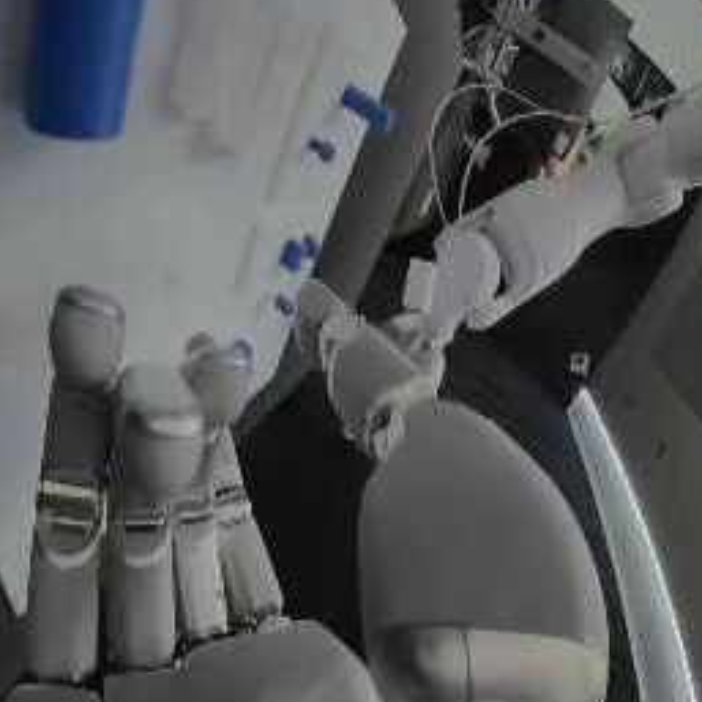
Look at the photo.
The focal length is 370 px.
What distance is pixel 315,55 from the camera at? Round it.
The camera is 8 inches from pixel 315,55.
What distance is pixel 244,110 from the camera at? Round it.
The camera is 7 inches from pixel 244,110.
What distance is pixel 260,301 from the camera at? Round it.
The camera is 13 inches from pixel 260,301.
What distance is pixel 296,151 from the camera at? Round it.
The camera is 10 inches from pixel 296,151.
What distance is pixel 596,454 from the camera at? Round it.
The camera is 94 inches from pixel 596,454.
